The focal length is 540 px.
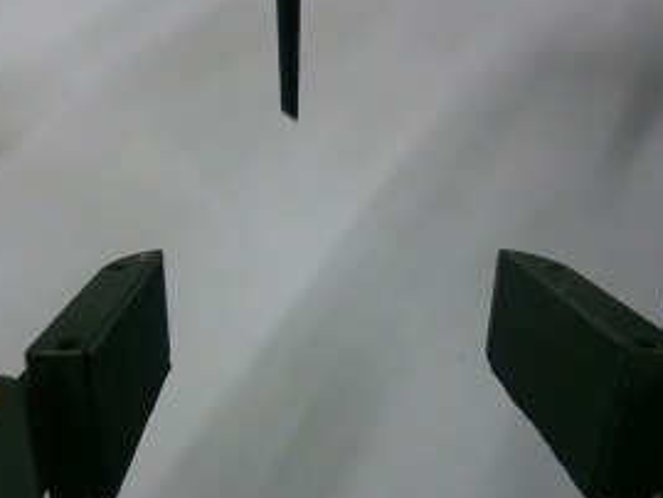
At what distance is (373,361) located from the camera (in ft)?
0.614

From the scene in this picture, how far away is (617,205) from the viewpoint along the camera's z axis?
24.5 cm

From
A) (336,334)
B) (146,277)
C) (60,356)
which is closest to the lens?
(60,356)

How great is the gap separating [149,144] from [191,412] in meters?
0.127

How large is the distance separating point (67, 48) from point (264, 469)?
0.779ft

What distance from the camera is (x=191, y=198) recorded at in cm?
22.1

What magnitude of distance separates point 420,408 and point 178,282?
0.096 metres

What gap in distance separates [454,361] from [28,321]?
15.0 cm

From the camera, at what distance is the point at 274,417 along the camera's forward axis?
17.1 centimetres

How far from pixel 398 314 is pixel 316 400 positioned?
45mm

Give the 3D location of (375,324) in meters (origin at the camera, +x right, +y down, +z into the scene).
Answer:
(0.016, 0.027, 0.196)

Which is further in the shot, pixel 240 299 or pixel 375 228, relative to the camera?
pixel 375 228

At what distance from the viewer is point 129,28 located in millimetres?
286

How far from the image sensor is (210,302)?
7.60 inches

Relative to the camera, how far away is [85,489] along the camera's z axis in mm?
70

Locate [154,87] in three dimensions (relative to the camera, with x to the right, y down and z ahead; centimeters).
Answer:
(-8.8, -8.0, 25.9)

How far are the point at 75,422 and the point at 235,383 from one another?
111mm

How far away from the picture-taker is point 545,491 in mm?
169

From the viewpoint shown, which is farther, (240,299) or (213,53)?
(213,53)

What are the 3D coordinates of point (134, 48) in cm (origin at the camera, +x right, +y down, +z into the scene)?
(-10.5, -10.7, 27.6)

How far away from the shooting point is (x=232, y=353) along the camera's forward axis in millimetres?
182

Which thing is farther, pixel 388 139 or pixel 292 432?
pixel 388 139

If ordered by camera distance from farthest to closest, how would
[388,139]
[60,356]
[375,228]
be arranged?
[388,139] → [375,228] → [60,356]
